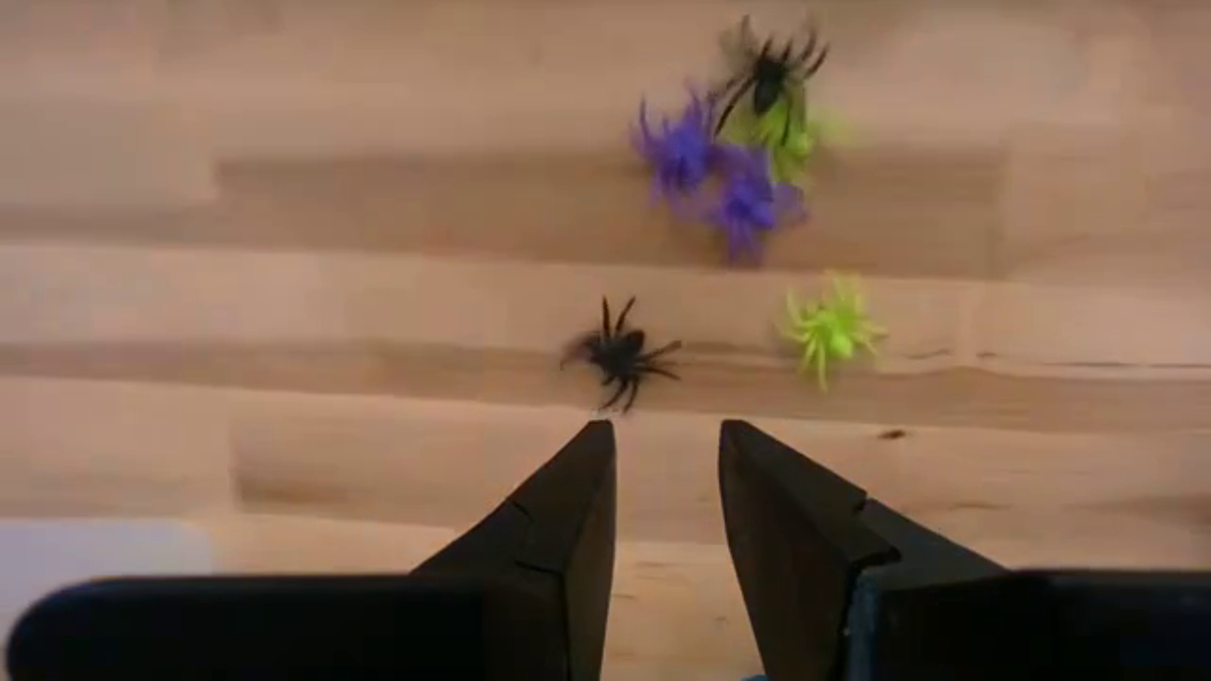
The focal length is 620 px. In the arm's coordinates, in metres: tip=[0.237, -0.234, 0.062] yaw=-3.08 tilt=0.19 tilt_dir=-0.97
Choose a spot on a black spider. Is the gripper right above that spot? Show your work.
Black spider: pixel (619, 354)
Going straight down, the gripper lands at: (678, 354)
Gap right in the image ≈ -0.017 m
Gap up in the image ≈ 0.000 m
Image right, in the arm's axes = (cos(yaw), sin(yaw)) = (cos(-3.08), sin(-3.08)) = (-0.998, -0.062)
Image up, in the arm's axes = (-sin(yaw), cos(yaw)) = (0.062, -0.998)
Move = gap right * image right + gap up * image up = -0.017 * (-0.998, -0.062) + 0.000 * (0.062, -0.998) = (0.017, 0.001) m
Goal = tip + move = (0.237, -0.234) + (0.017, 0.001) = (0.254, -0.233) m
Distance to move = sqrt(0.017^2 + 0.001^2) = 0.017 m
Lined up (within 0.02 m)? 0.017 < 0.02, so yes
